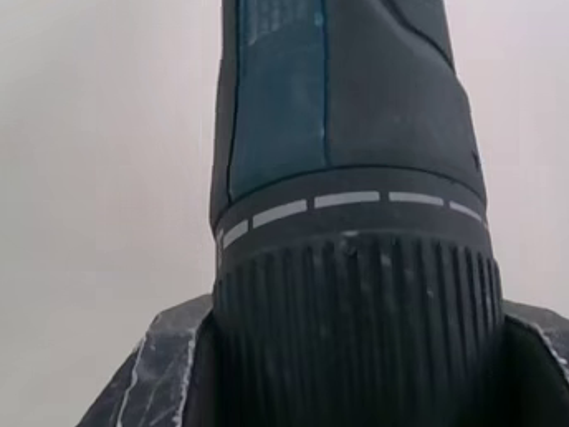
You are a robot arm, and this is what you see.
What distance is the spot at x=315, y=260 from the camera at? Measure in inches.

That's 2.9 inches.

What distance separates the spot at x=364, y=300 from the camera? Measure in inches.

About 2.8 inches.

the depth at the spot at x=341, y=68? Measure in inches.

Estimated at 3.3 inches.

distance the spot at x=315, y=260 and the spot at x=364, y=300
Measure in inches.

0.3 inches or so.

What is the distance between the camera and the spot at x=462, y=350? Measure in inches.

Its depth is about 2.8 inches.

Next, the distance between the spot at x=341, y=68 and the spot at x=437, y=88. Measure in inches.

Best guess: 0.5 inches.

